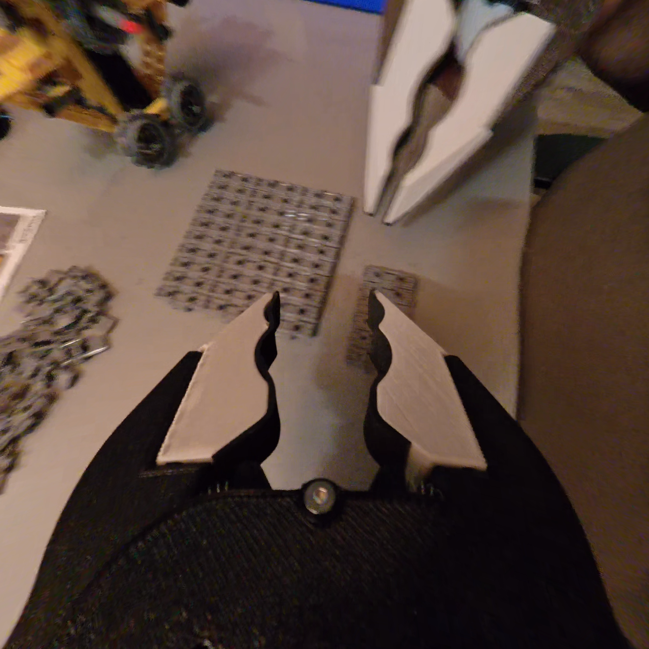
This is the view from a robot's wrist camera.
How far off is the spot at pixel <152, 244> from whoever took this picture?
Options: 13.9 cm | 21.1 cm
21.1 cm
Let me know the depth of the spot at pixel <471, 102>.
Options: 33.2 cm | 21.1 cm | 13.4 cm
13.4 cm
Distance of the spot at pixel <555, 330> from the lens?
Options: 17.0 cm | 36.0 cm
17.0 cm
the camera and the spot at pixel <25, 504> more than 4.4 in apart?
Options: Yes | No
Yes
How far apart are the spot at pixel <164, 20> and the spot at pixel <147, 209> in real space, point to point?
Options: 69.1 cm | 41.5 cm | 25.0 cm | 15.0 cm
15.0 cm
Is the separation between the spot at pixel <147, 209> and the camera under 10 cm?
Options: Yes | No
No
